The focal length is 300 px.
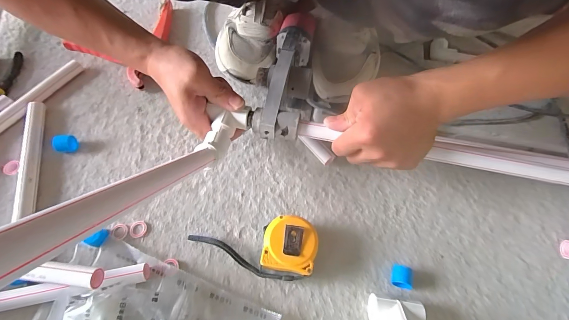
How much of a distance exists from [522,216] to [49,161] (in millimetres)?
652

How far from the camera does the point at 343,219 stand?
389mm

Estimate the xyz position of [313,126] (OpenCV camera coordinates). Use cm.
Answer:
(3.5, -3.9, 35.2)

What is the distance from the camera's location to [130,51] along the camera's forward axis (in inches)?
13.15

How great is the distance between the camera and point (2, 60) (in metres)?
0.49

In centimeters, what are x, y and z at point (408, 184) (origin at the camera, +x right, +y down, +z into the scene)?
(17.3, 3.4, 41.2)

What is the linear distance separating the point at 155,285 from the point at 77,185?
0.580 feet

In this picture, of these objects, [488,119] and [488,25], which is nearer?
[488,25]

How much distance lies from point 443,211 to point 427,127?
145 mm

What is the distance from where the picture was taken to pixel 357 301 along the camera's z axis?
34.3 cm

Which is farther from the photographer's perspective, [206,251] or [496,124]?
[496,124]

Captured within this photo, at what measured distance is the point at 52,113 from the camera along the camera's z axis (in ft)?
1.47

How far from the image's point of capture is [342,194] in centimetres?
40.4

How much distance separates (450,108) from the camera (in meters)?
0.30

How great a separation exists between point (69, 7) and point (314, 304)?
0.42 m

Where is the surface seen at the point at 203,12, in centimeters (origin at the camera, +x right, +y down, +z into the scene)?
(-15.6, -28.5, 57.1)

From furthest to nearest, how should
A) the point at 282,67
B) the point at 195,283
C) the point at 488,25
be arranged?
1. the point at 282,67
2. the point at 195,283
3. the point at 488,25

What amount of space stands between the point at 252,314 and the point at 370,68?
381 millimetres

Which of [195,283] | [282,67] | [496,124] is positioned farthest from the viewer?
[496,124]

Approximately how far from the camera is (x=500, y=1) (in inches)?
5.31

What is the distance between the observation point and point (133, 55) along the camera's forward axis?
336 mm

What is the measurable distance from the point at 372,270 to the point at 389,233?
0.05 metres

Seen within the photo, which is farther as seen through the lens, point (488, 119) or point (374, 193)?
point (488, 119)
